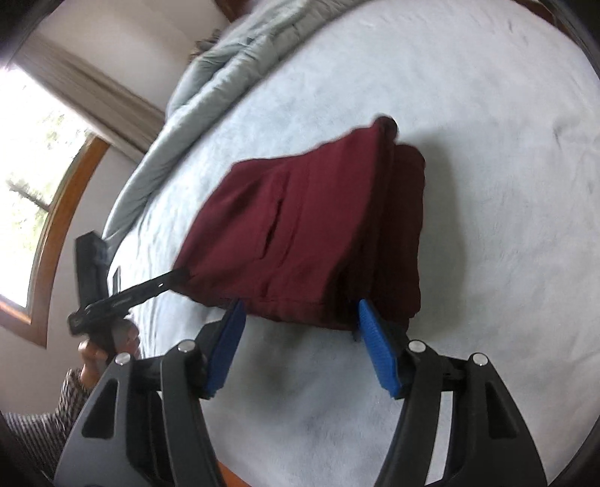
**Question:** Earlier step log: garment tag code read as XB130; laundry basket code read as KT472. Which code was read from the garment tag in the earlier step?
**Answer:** XB130

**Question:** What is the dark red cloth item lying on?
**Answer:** The pale bed sheet

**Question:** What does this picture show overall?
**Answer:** A gripper with blue-tipped jaws is reaching toward a dark red folded garment on a pale bed, with a window and a hand holding another black device at the left.

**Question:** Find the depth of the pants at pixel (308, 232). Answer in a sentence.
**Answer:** It's about 17.7 cm away.

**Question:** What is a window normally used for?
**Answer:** Letting in light and air

